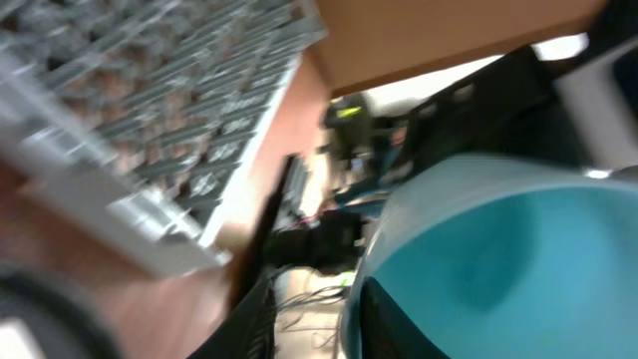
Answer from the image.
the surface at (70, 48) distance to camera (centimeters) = 29.5
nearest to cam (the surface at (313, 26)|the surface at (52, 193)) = surface at (52, 193)
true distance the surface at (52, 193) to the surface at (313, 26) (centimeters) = 50.0
